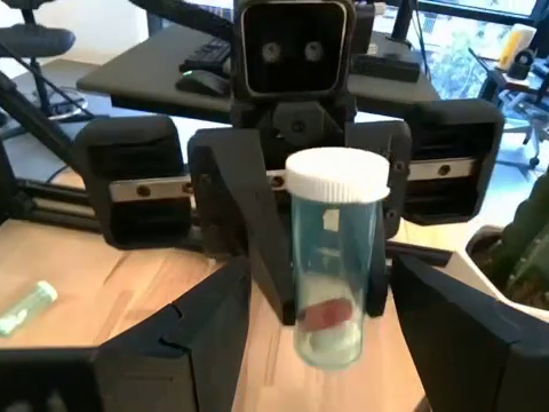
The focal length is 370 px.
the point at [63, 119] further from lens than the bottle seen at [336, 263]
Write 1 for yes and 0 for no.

1

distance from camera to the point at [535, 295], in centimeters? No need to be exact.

Depth: 35 centimeters.

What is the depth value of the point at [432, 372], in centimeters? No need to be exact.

Approximately 8 centimeters.

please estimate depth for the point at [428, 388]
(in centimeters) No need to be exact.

Maybe 8 centimeters.

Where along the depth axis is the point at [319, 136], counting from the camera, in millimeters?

Looks like 168 millimeters.

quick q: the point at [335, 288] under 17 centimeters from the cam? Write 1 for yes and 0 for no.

1

